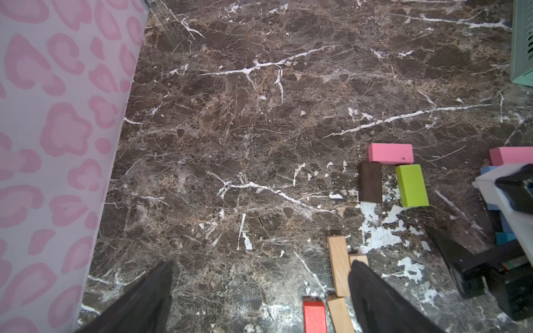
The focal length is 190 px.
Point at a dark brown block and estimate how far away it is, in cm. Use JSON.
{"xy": [369, 168], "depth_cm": 29.7}
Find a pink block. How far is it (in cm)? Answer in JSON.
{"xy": [384, 153], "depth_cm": 30.0}
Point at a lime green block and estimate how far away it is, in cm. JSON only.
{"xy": [413, 194], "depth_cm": 28.1}
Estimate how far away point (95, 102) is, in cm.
38.2
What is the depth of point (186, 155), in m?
0.356
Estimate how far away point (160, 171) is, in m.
0.354
